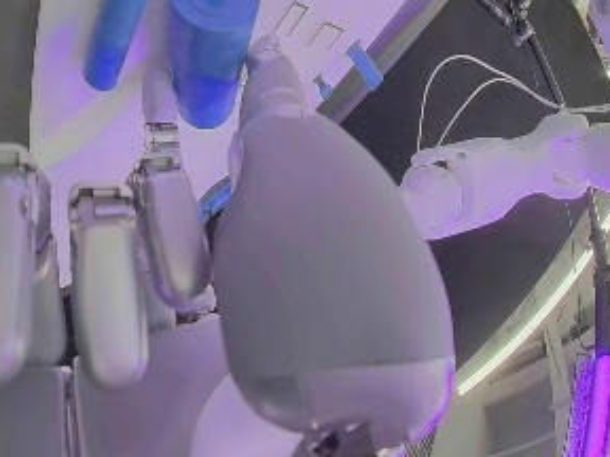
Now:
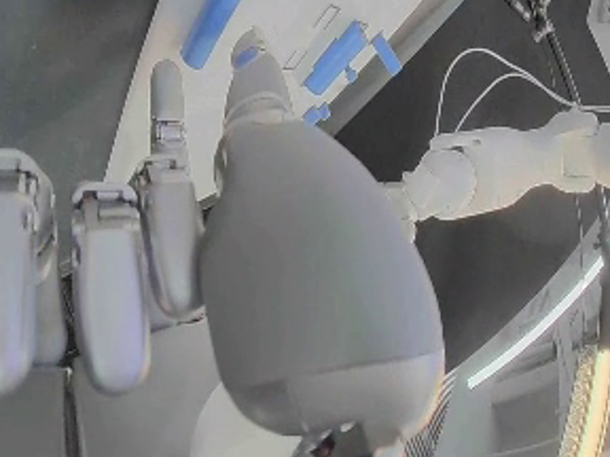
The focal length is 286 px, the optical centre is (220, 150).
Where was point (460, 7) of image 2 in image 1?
[439, 15]
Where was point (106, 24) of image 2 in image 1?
out of view
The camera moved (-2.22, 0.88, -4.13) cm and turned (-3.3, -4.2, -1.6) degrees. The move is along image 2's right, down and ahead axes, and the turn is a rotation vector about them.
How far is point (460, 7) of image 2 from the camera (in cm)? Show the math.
In image 1: (439, 15)
Lens distortion: too large to triangulate
Estimated depth ≈ 53.8 cm
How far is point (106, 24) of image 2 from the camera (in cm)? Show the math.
In image 1: out of view, so can't triangulate
Estimated depth ≈ 11.4 cm
